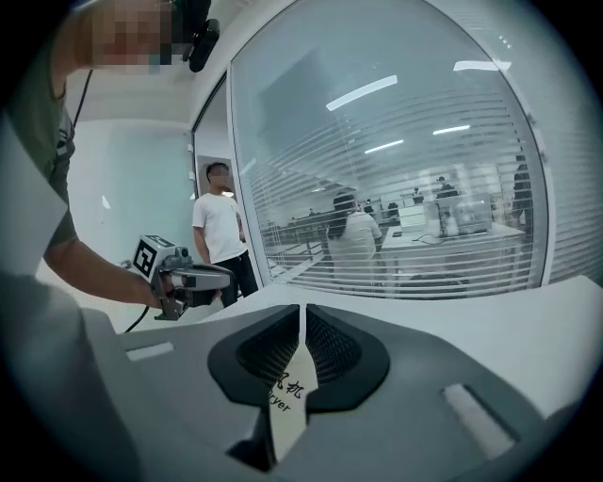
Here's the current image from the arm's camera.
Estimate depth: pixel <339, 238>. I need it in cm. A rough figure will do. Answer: 46 centimeters
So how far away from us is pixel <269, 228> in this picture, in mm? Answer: 642 millimeters
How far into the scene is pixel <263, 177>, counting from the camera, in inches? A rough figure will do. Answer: 23 inches
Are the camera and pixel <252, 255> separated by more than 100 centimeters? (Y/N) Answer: N
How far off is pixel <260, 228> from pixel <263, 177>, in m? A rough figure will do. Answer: 0.24 meters
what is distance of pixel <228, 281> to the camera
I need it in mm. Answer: 225 millimeters
